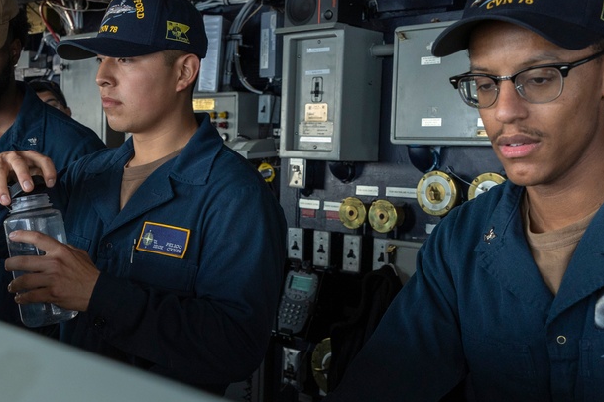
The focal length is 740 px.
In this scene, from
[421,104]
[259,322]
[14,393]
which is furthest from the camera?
[421,104]

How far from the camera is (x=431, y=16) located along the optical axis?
2.99 metres

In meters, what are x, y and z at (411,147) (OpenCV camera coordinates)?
(0.45, -0.22, 3.06)

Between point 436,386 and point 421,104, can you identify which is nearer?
point 436,386

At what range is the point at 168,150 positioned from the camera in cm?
164

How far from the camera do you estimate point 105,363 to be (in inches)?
14.8

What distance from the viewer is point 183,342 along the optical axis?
132 cm

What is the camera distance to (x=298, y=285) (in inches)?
128

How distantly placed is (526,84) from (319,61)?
1953 mm

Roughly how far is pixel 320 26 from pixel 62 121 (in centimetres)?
135

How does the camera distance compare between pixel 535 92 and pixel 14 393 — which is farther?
pixel 535 92

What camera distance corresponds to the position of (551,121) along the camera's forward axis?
1.18 m

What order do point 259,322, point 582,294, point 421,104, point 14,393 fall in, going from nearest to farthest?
point 14,393 < point 582,294 < point 259,322 < point 421,104

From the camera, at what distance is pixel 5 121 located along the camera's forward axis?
203 cm

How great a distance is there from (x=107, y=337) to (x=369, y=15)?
7.50ft

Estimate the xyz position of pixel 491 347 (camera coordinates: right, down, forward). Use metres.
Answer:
(0.31, 0.24, 1.23)

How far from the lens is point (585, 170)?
1236mm

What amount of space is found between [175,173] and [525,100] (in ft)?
2.33

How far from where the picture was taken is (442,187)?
291cm

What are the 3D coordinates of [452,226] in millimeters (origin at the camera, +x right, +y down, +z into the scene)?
(273, 45, 1359)

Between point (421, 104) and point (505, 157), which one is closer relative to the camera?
point (505, 157)

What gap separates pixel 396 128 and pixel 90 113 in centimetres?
209

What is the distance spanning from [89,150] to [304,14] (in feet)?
4.81
